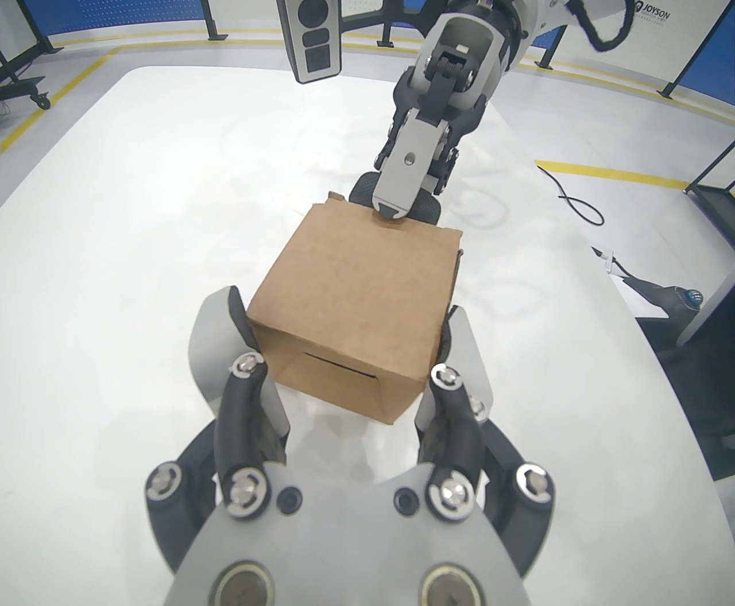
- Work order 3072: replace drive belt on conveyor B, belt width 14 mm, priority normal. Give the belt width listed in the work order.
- 14 mm
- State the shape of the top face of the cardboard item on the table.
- Roughly square
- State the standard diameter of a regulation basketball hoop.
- A regulation basketball hoop is 18 inches, or about 46 centimetres, in diameter.
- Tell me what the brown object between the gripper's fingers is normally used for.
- Packing and storing items
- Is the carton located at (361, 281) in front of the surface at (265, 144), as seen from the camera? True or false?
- true
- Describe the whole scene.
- A gripper with two fingers is positioned around a brown cardboard box on a large white table, while a second robot arm touches the box's far side. Beyond the table is a light floor with yellow lines, and there are blue and white panels in the background.
